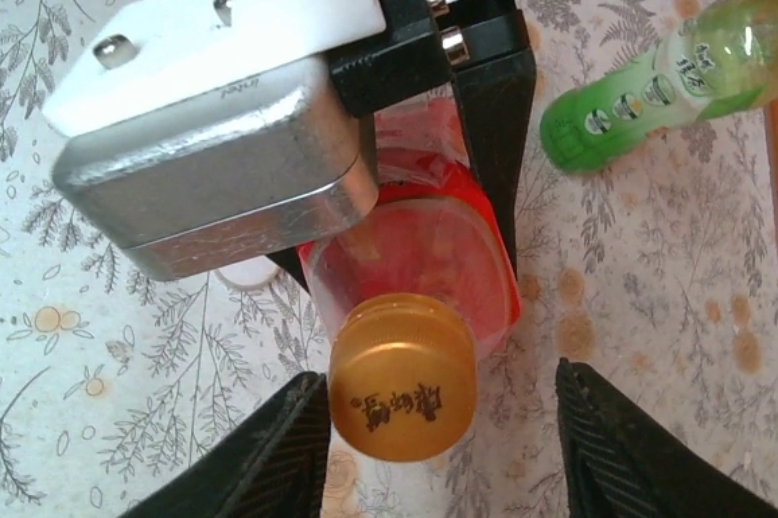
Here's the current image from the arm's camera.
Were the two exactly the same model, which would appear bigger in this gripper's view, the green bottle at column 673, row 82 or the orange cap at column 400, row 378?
the orange cap
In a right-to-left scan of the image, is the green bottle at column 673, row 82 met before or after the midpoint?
before
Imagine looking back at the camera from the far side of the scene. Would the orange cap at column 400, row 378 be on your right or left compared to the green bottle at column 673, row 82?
right
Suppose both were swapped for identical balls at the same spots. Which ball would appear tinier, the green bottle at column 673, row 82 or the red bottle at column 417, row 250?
the green bottle
